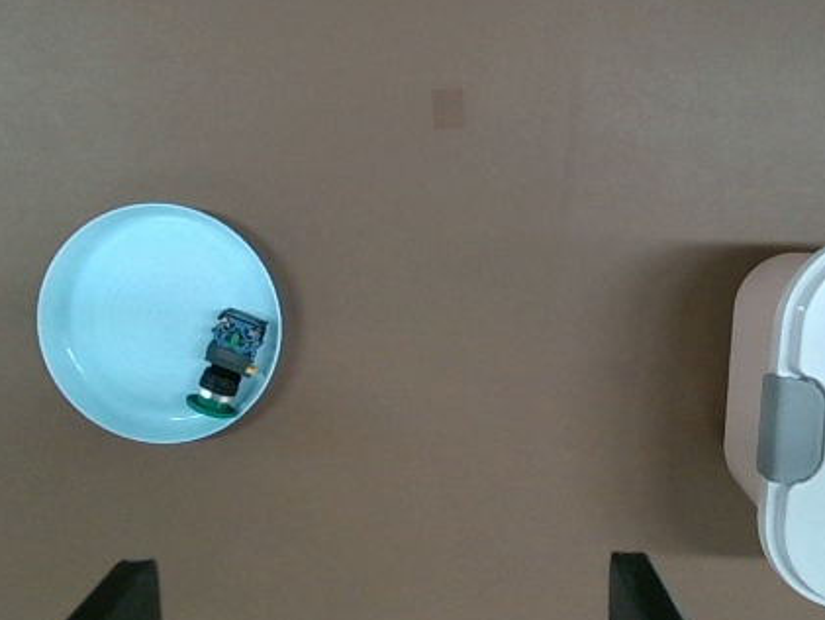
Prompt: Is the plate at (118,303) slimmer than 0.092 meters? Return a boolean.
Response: False

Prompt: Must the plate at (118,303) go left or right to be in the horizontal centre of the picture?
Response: right

